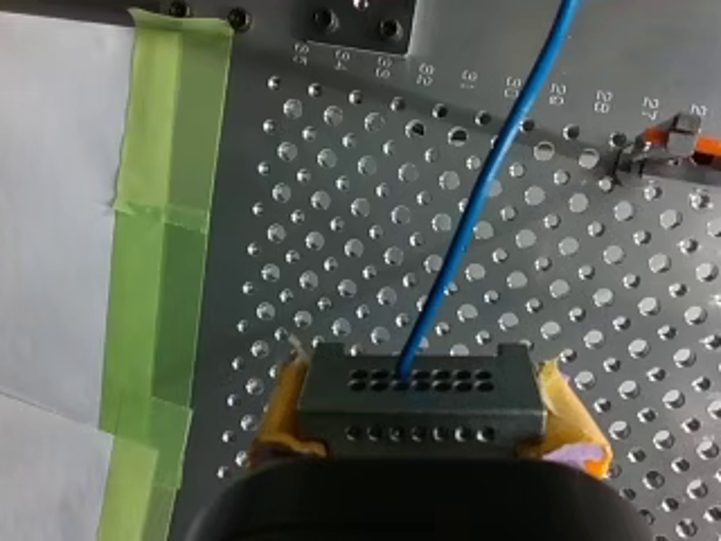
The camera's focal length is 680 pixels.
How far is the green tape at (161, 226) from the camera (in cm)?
37.0
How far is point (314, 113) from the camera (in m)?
0.322
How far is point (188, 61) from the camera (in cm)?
32.8
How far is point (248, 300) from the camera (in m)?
0.342
